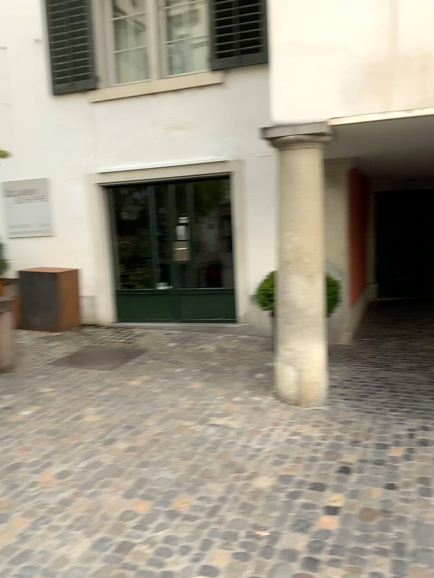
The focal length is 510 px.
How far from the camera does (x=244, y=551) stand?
2332 mm

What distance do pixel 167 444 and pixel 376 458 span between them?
1359 millimetres

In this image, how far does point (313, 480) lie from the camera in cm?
297

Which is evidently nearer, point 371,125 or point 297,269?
point 371,125

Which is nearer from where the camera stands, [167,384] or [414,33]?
[414,33]

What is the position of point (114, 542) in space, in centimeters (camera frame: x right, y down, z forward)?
(-48, 120, 242)

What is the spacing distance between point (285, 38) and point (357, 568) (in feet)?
11.6

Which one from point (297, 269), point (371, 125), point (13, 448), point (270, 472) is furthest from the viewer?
point (297, 269)

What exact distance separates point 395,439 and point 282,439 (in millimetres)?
766

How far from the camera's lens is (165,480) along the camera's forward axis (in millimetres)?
2987

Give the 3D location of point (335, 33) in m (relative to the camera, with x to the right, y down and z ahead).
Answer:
(0.87, -1.87, 3.77)

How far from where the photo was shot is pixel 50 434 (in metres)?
3.62

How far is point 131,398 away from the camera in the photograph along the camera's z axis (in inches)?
170

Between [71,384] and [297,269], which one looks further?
[71,384]

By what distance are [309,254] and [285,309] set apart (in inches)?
19.0

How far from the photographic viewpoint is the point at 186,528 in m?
2.52

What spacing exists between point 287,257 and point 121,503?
2226 mm

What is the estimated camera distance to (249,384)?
4.67 meters

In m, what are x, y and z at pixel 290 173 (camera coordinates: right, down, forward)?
(0.57, -0.90, 3.98)

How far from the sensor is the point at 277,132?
391 cm

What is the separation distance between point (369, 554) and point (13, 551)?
163 centimetres

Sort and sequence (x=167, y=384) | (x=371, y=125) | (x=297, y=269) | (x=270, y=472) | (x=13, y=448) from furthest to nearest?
(x=167, y=384)
(x=297, y=269)
(x=371, y=125)
(x=13, y=448)
(x=270, y=472)

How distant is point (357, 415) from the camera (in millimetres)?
3908
